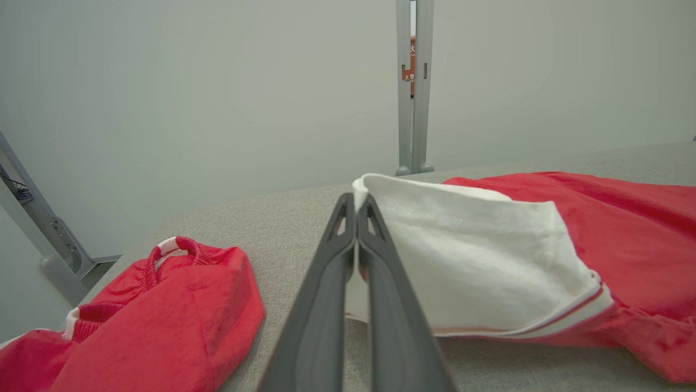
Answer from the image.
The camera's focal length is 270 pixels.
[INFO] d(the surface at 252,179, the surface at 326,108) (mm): 280
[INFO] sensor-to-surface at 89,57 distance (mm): 549
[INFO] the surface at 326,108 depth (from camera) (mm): 653
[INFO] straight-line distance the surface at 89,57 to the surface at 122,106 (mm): 116
